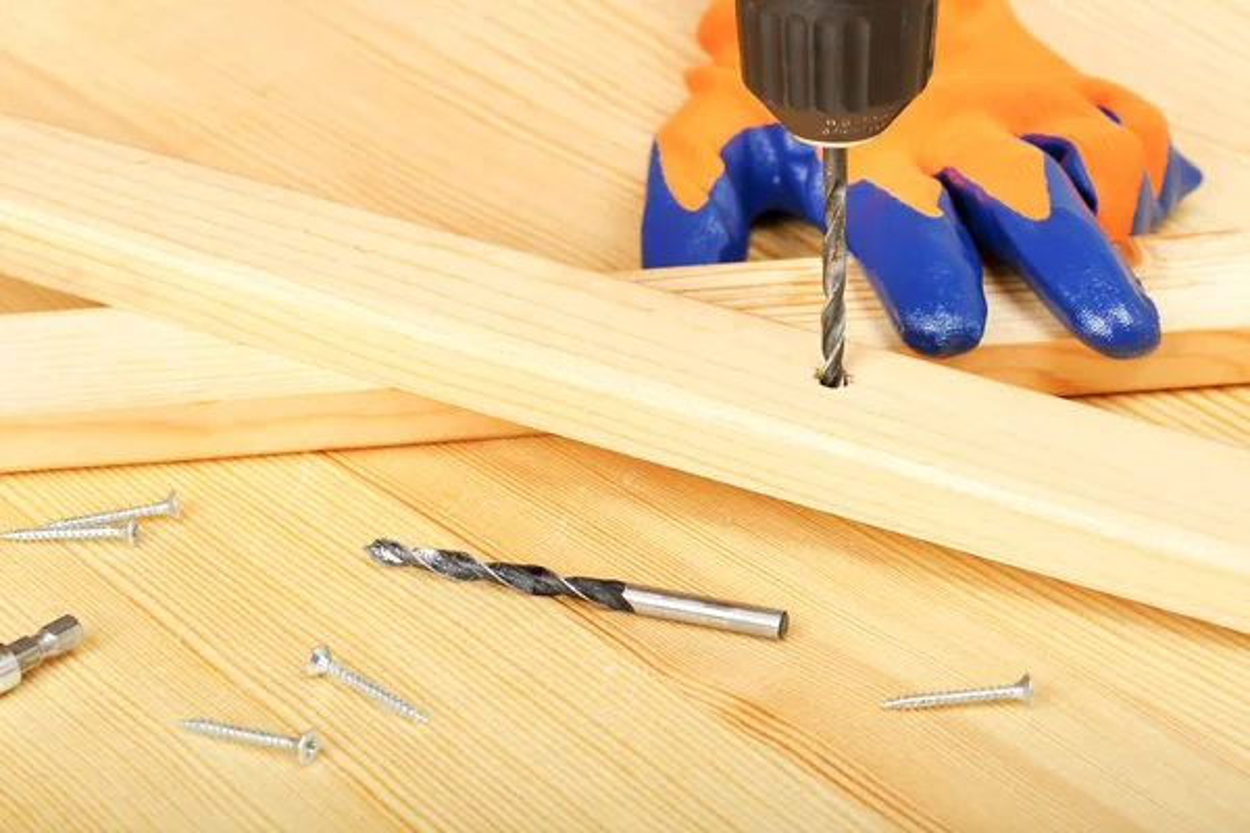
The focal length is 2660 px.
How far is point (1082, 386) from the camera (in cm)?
78.5
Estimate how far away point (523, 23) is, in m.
0.999
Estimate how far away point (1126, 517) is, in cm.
68.9
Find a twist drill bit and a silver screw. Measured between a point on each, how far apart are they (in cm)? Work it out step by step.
Twist drill bit: at (586, 588), depth ≈ 72.8 cm
Silver screw: at (967, 696), depth ≈ 69.4 cm
Difference across the image ≈ 10.3 cm
Depth difference = 72.8 - 69.4 = 3.4 cm
Distance = sqrt(difference across the image^2 + depth difference^2) = sqrt(10.3^2 + 3.4^2) = 10.8 cm
